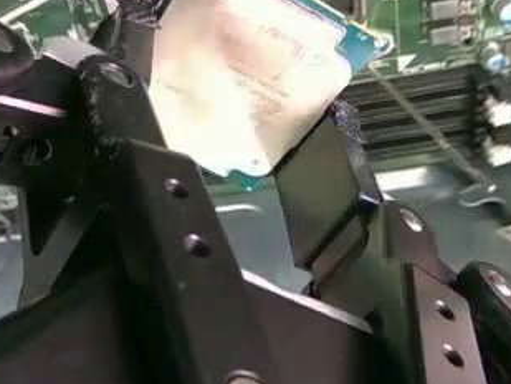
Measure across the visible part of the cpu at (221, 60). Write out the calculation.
Actual span ≈ 4.2 cm
Endpoints: (156, 23), (319, 117)
Span in pixels = sqrt((319 - 156)^2 + (117 - 23)^2) = 188 px
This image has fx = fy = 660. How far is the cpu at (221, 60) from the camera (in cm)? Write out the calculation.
Distance = focal length * actual span / span in pixels = 660 * 4.2 / 188 = 14.7 cm
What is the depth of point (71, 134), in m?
0.105
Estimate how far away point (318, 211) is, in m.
0.134
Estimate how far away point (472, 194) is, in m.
0.264
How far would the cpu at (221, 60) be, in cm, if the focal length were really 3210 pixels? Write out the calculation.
Distance = focal length * actual span / span in pixels = 3210 * 4.2 / 188 = 71.7 cm
